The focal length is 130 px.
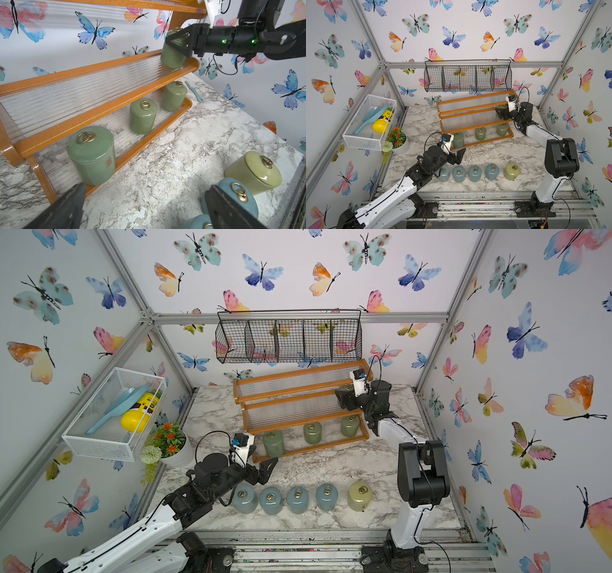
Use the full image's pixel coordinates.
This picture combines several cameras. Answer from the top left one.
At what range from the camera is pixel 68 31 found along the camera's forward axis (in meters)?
0.41

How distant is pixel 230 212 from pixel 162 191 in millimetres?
260

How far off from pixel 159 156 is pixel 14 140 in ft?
0.98

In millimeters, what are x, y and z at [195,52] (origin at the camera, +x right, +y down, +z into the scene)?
(102, -142, 324)

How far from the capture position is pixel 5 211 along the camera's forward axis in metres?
0.21

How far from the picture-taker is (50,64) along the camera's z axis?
0.43 m

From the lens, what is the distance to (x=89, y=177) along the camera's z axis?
0.741 ft

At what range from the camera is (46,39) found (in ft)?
1.27

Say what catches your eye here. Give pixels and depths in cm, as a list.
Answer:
- sage green canister (171,57): 36.1 cm

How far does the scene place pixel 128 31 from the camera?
533 millimetres

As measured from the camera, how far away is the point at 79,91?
0.24m

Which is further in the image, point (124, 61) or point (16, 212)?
point (124, 61)

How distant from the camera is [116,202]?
264mm

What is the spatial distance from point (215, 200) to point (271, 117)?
709mm

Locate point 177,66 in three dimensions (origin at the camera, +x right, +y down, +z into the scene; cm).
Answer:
(7.0, -13.0, 37.8)

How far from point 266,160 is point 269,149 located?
9.28 inches

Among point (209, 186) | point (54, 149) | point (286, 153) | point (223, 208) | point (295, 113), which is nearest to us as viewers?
point (223, 208)

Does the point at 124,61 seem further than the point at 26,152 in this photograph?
Yes
